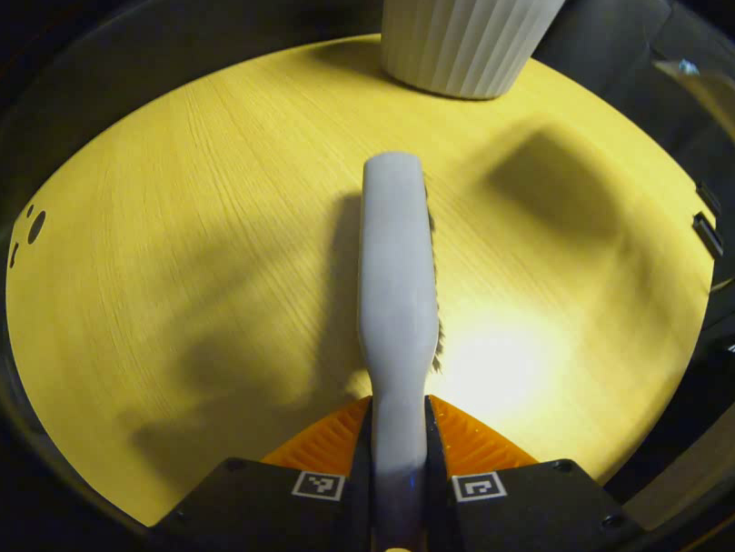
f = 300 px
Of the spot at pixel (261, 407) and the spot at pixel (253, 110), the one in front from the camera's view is the spot at pixel (261, 407).
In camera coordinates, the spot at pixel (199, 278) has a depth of seven inches.
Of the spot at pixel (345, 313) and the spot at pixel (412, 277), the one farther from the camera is the spot at pixel (345, 313).
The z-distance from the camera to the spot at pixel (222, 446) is five inches.
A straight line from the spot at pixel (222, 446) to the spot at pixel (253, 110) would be twelve inches long.
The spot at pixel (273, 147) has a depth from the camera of eight inches.
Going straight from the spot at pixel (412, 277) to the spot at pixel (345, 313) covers three inches.
